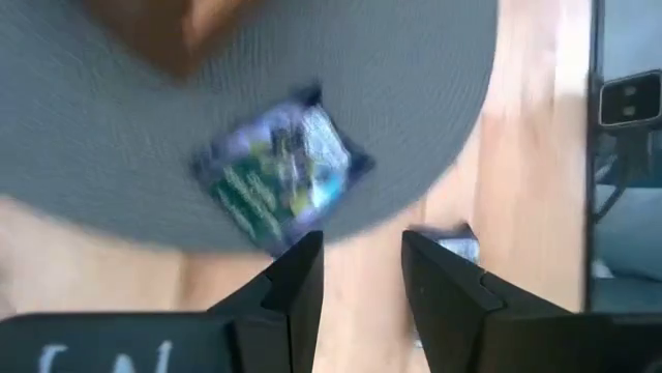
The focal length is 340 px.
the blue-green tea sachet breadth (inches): 2.6
